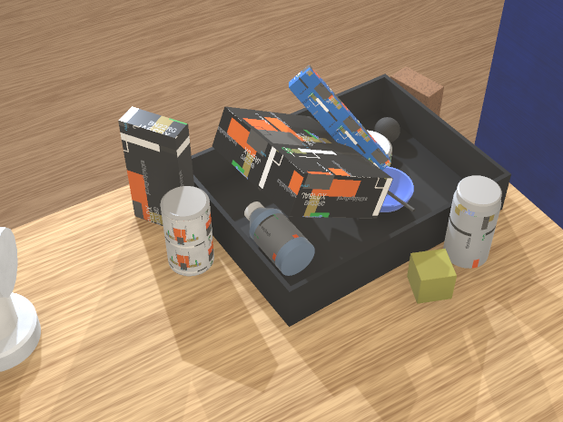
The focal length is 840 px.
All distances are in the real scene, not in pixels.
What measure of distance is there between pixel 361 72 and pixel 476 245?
162.9cm

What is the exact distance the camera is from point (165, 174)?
1.187 metres

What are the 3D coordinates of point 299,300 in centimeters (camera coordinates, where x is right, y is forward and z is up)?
(2.3, 111.6, -11.9)

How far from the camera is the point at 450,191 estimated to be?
1.322m

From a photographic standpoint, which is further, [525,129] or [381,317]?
[525,129]

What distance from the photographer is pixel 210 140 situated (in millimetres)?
2484

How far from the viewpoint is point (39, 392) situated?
1074 millimetres

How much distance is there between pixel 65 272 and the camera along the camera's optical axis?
121.0cm

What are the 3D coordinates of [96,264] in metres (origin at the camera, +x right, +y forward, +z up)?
(-0.265, 1.221, -0.077)

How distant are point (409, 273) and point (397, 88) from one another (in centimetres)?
35.7

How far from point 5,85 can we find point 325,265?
1.787m

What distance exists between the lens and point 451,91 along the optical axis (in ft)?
8.699

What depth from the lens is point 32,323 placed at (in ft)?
3.626

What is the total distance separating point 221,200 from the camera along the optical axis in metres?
1.308

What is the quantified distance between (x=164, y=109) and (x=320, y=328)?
5.160 feet

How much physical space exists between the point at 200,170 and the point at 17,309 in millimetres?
341

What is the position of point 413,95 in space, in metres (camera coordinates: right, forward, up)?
(0.221, 1.400, 0.193)

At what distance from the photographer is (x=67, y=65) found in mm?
2741

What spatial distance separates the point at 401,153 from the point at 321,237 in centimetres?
23.3
